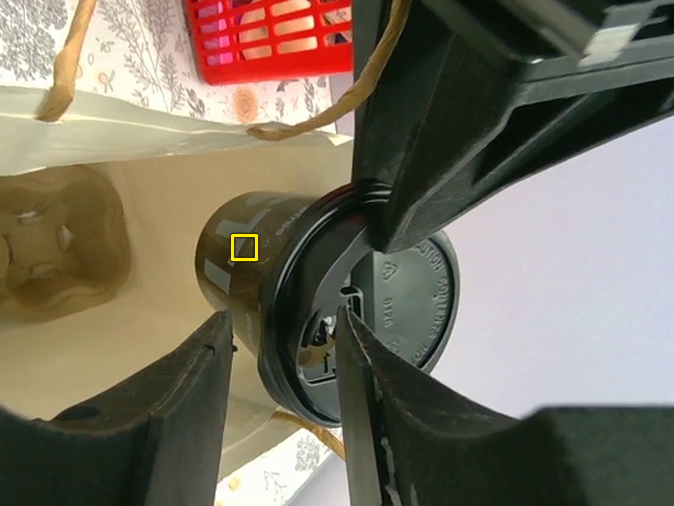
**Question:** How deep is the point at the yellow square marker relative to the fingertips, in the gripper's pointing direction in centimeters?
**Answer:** 3 cm

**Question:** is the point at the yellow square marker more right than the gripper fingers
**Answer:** Nope

